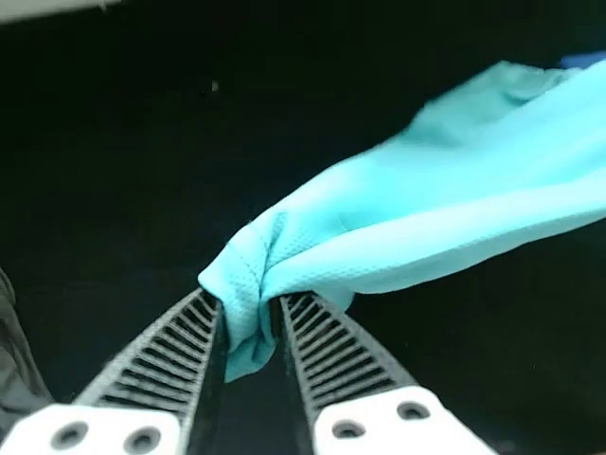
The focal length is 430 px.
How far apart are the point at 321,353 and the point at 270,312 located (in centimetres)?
2.9

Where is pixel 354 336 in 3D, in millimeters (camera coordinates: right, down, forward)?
(14, 26, 98)

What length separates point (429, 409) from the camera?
7.7 cm

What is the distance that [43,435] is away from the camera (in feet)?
0.228

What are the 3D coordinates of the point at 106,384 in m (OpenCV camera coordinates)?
(-0.036, 0.031, 0.084)

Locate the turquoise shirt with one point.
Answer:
[427, 219]

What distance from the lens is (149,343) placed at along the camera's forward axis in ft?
0.312

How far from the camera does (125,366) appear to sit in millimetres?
87

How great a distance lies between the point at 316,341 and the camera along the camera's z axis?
0.099m

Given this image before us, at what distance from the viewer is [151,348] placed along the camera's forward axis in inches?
3.72

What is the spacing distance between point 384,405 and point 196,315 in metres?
0.052

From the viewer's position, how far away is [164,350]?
0.095m

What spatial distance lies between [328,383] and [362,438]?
0.053ft

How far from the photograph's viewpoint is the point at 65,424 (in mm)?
71
